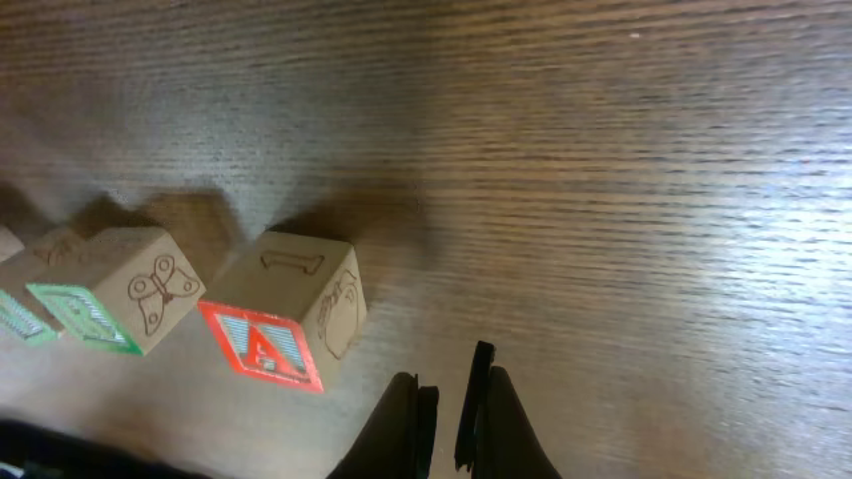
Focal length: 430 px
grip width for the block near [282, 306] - 43 mm
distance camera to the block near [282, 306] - 101 mm
